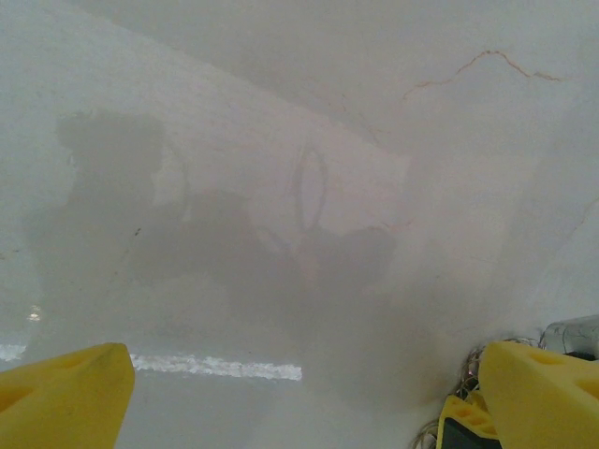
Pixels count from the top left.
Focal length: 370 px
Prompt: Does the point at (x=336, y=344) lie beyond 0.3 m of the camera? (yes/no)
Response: no

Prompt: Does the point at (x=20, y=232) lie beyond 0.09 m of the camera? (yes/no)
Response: yes

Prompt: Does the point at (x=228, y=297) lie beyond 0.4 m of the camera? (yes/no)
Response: no

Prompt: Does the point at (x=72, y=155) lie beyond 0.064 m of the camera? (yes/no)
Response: yes

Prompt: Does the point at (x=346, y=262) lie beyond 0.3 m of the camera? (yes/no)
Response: no

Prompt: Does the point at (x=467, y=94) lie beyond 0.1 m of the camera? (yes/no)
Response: yes

